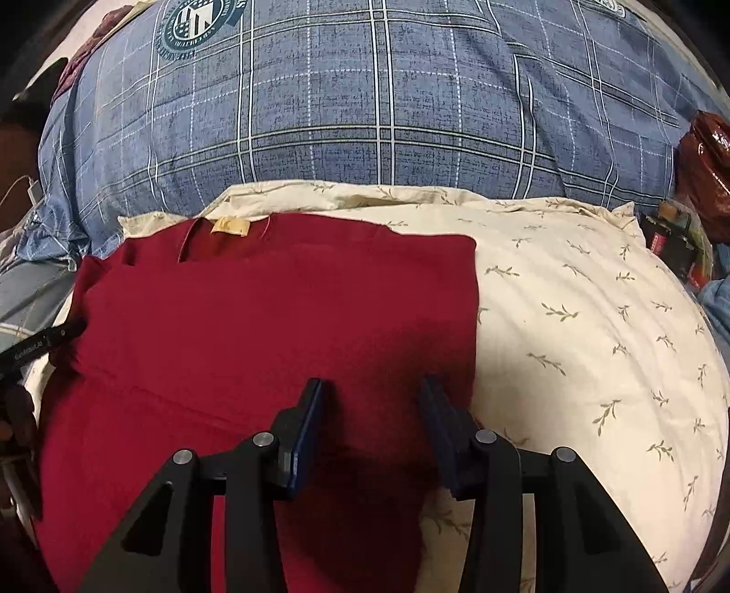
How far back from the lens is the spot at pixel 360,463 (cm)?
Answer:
around 10.2 cm
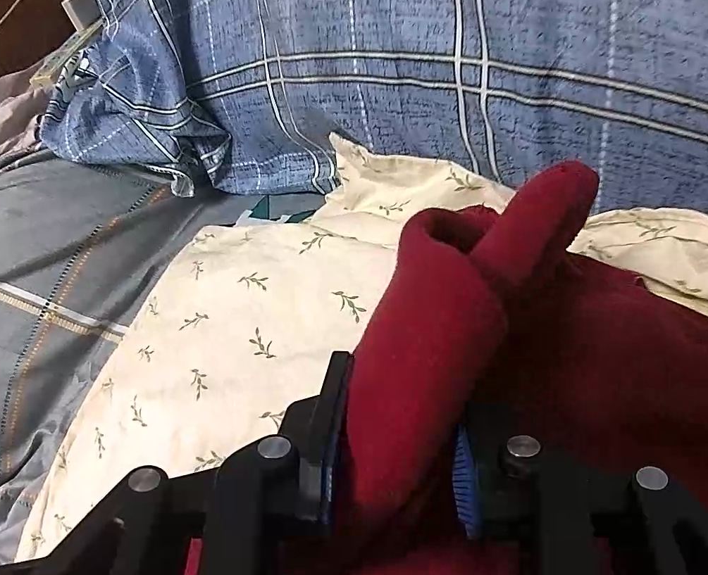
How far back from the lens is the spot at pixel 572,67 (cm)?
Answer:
around 17.0 cm
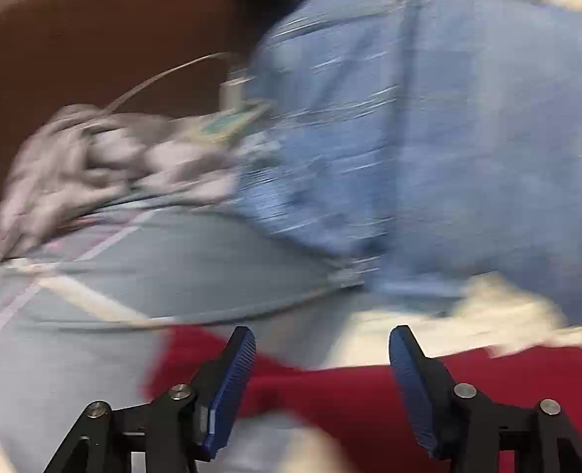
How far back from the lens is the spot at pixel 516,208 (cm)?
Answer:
around 26.2 cm
